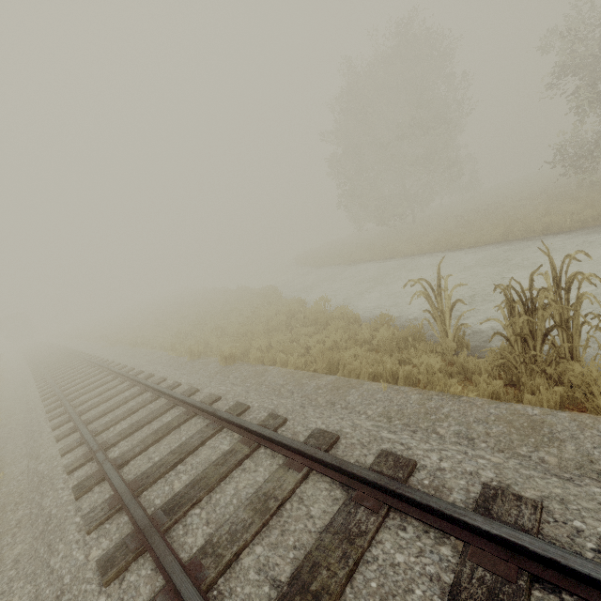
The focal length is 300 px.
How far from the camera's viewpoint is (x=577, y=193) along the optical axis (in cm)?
1656

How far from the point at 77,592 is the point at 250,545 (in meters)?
1.79

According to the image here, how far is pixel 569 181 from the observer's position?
65.0 ft

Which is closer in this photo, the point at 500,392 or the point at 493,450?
the point at 493,450

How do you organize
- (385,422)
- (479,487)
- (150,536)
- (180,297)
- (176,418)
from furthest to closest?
(180,297)
(176,418)
(385,422)
(150,536)
(479,487)

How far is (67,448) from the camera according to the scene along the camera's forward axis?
5879mm

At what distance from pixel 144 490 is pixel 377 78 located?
2776 cm

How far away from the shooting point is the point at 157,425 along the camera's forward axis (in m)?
5.68

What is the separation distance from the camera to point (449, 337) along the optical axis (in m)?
5.98

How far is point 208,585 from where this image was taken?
250 cm

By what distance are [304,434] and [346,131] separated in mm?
26149

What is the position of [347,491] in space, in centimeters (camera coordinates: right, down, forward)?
(47, 189, 297)

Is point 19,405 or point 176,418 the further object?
point 19,405

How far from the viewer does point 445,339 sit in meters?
6.01

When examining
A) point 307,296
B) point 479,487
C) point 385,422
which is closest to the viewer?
point 479,487

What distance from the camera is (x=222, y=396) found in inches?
235

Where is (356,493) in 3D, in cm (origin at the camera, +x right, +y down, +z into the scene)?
(53, 183, 285)

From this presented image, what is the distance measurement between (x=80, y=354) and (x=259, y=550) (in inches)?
750

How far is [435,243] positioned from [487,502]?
629 inches

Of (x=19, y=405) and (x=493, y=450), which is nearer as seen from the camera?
(x=493, y=450)

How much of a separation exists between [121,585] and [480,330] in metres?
7.27

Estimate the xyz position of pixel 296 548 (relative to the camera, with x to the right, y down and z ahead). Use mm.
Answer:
(-37, 2150, 2602)
